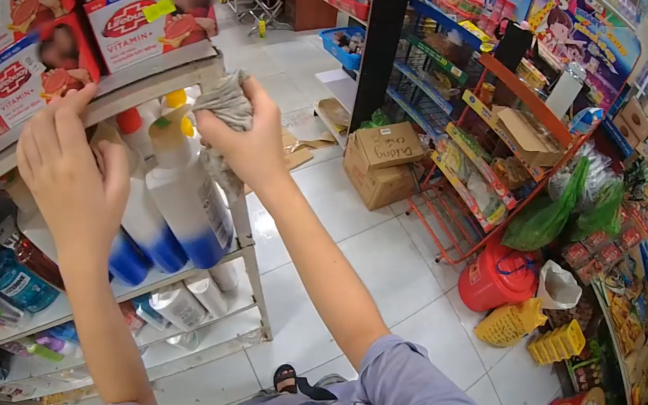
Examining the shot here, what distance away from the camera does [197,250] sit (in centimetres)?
37.0

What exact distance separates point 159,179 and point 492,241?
1.262m

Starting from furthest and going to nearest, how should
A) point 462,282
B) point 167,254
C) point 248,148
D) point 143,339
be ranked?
1. point 462,282
2. point 143,339
3. point 167,254
4. point 248,148

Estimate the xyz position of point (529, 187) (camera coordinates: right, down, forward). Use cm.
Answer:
(96.6, -8.6, 117.6)

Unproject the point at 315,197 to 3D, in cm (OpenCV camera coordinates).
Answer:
(-4.5, -2.7, 156.2)

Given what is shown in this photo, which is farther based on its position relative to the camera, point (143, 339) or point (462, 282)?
point (462, 282)

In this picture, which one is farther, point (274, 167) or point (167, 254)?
point (167, 254)

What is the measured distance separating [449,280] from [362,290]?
137.6 cm

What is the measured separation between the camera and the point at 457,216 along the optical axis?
1663 mm

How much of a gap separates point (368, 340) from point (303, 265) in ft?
0.365

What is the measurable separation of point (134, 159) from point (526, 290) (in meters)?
1.430

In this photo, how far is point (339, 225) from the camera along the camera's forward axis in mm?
1475

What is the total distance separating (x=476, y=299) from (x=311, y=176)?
1074 mm

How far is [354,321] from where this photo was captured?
0.961ft

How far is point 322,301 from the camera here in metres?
0.296

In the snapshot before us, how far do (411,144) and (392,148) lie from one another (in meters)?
0.116

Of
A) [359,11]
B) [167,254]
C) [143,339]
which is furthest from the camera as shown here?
[359,11]

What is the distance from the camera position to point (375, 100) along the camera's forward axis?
1556 mm

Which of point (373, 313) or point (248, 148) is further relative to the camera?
point (373, 313)

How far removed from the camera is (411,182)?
157.0 cm

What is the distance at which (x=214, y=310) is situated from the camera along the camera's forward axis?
24.38 inches

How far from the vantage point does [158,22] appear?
161 millimetres

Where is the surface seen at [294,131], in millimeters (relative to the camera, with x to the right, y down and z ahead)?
(-175, -445, 1856)
